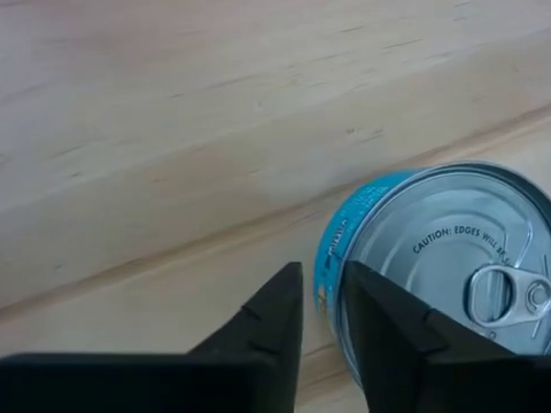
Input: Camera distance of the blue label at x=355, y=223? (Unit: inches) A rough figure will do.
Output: Around 4 inches.
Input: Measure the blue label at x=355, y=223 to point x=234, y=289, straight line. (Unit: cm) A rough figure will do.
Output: Around 5 centimetres.
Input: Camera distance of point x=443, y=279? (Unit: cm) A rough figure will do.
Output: I'd say 11 centimetres.
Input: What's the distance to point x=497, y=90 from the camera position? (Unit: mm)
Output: The depth is 147 millimetres.
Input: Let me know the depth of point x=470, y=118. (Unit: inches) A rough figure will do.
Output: I'd say 6 inches.
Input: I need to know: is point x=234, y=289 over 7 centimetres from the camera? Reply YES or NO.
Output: YES
